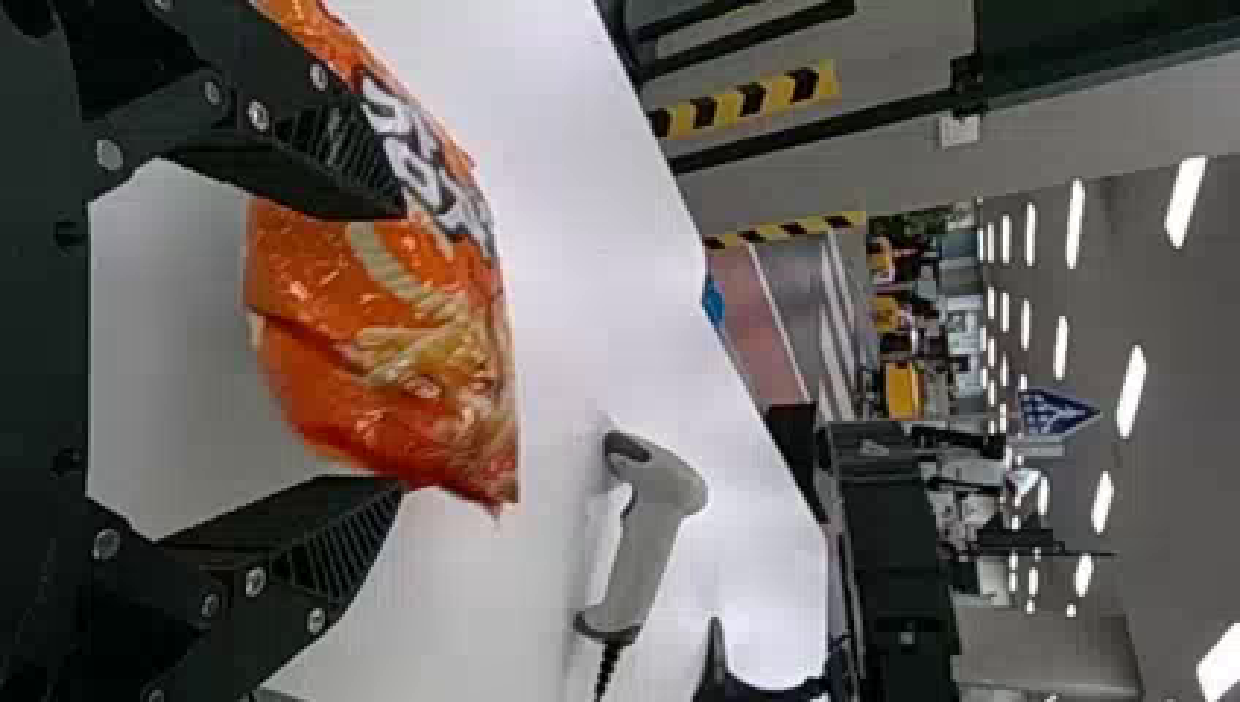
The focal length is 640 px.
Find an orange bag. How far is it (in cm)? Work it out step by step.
Position in the image: (381, 334)
Endpoints: (247, 263), (493, 249)
Apparent size = √((493 − 247)² + (263 − 249)²) = 246 px
Real size ≈ 9.4 cm
Distance from the camera = focal length × real size / apparent size = 640 × 9.4 / 246 = 24.5 cm
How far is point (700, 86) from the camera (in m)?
2.485
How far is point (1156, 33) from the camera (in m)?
1.283
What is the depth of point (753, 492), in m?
0.996
